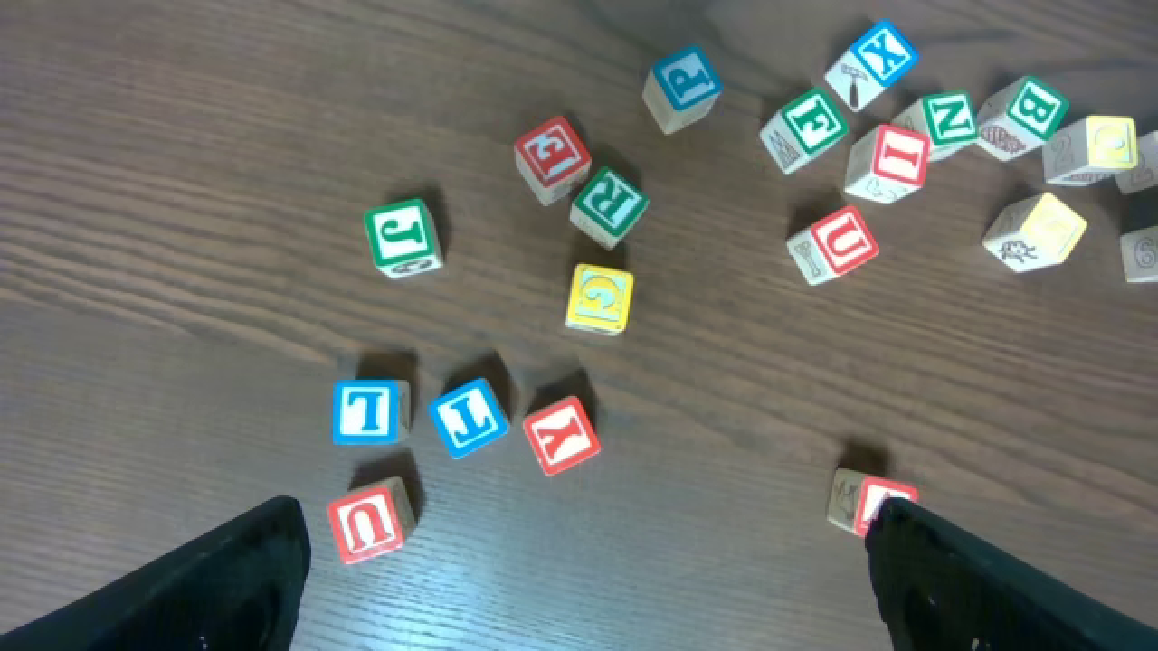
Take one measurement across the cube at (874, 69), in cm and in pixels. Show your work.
True size ≈ 3.1 cm
Opposite edges: (852, 45), (890, 86)
Size in pixels = √((890 - 852)² + (86 - 45)²) = 56 px
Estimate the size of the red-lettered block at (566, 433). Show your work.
True size ≈ 3.0 cm
Opposite edges: (532, 449), (588, 423)
Size in pixels = √((588 - 532)² + (449 - 423)²) = 62 px
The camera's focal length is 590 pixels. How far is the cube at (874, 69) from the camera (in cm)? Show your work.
Depth = focal length × true size / size in pixels = 590 × 3.1 / 56 = 32.7 cm
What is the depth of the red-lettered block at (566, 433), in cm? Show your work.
Depth = focal length × true size / size in pixels = 590 × 3.0 / 62 = 28.5 cm
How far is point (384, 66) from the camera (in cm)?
32.8
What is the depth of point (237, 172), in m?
0.32
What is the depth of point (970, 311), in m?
0.34
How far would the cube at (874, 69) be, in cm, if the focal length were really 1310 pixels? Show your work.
Depth = focal length × true size / size in pixels = 1310 × 3.1 / 56 = 72.5 cm
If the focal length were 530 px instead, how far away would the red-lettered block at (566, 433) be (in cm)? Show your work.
Depth = focal length × true size / size in pixels = 530 × 3.0 / 62 = 25.6 cm
